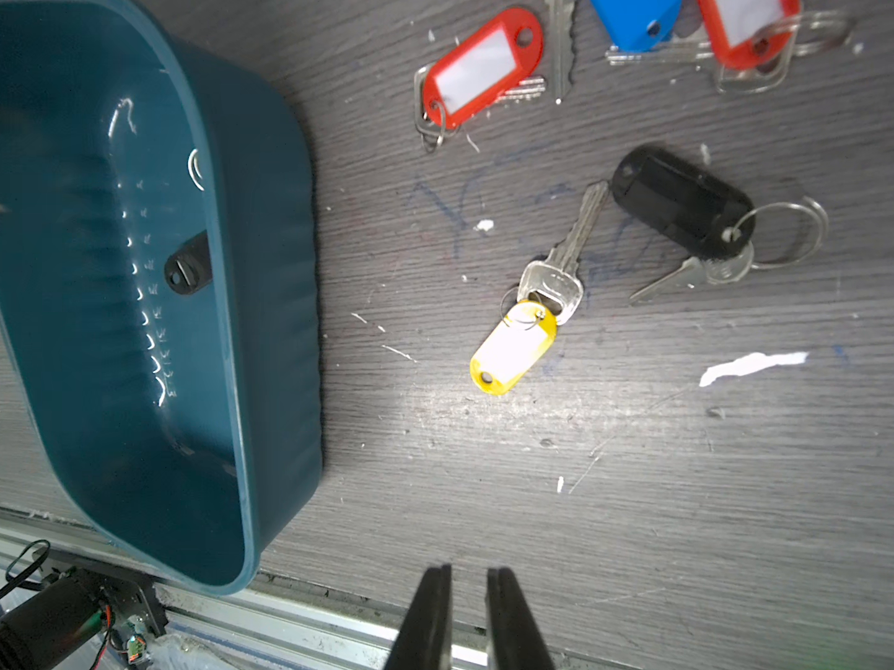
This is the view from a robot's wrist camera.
- Which way should the gripper move sideways to get away from the silver key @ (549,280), left or right?
- Left
- Moving the rounded teal plastic storage box @ (173,386) horizontally to reach the silver key: right or left?
- Right
- Look at the yellow tag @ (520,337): is the rounded teal plastic storage box @ (173,386) to its left or its right in the photo?
- Left
- To bring the rounded teal plastic storage box @ (173,386) over to the silver key, does the robot need to move it down or up in the image?
- Up
- Which way does the rounded teal plastic storage box @ (173,386) need to move relative to the camera to reach the silver key, farther or closer?
- Closer
- Measured from the camera, is the rounded teal plastic storage box @ (173,386) farther or closer than the yellow tag?
- Farther
